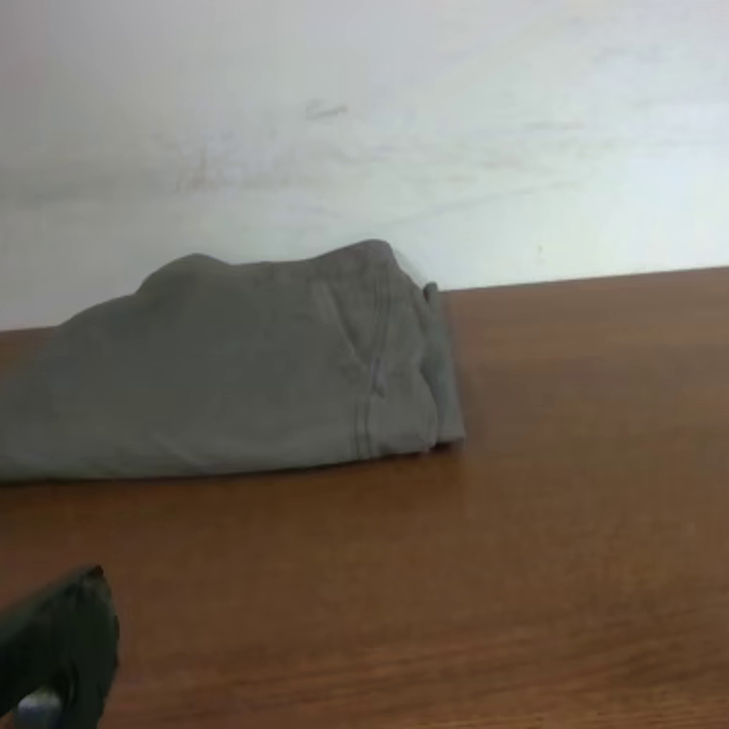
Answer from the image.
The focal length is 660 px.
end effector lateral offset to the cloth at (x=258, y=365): Left by 0.126 m.
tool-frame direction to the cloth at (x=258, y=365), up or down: Down.
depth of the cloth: 0.462 m.
